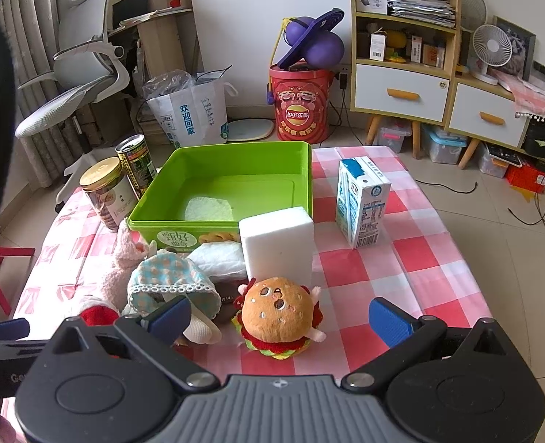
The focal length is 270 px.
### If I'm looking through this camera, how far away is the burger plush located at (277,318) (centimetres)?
21.7 cm

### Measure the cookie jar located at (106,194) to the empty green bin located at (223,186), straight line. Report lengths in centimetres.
20.8 cm

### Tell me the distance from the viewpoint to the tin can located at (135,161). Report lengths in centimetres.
39.4 cm

